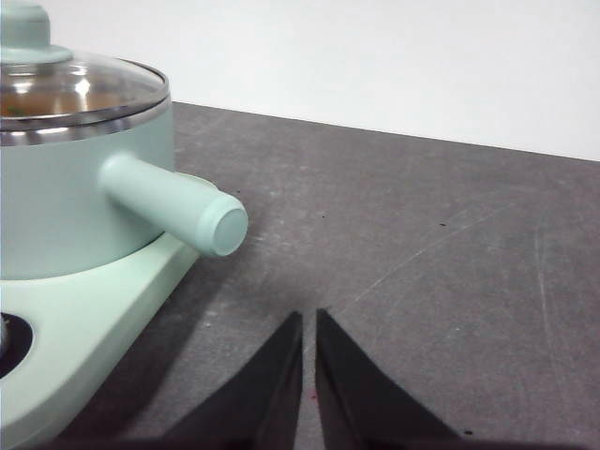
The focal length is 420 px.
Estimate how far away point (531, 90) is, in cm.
63.8
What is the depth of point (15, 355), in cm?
19.3
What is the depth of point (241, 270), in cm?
35.5
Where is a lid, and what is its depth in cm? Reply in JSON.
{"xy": [54, 86], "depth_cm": 25.3}
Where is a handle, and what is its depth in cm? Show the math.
Position in the image: (202, 216)
Opposite edges: (159, 226), (189, 176)
Size in the image = √((189 - 159)² + (226 - 176)²) = 58 px
Actual size ≈ 2.9 cm
Depth = focal length · actual size / size in the image = 420 · 2.9 / 58 = 21.0 cm
